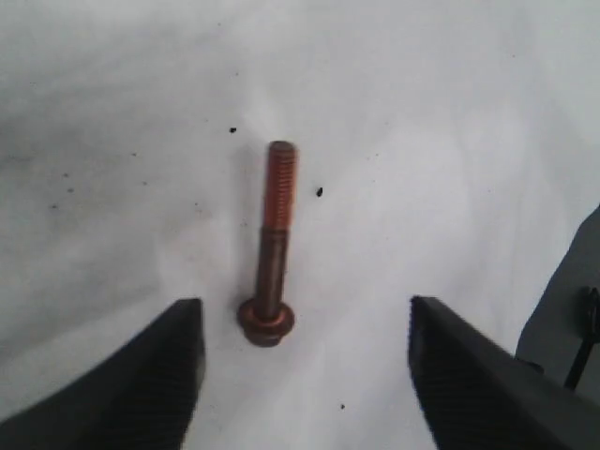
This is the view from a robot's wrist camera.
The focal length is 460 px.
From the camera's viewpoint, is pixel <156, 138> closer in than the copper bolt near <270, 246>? yes
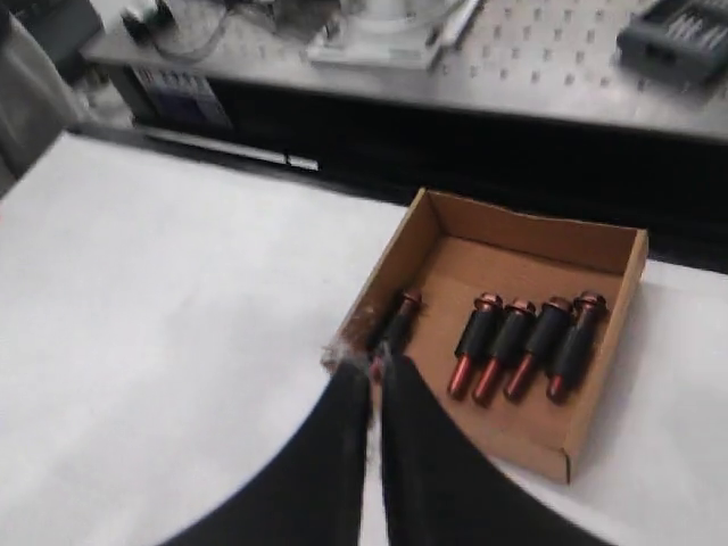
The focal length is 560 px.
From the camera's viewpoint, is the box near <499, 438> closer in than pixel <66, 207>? yes
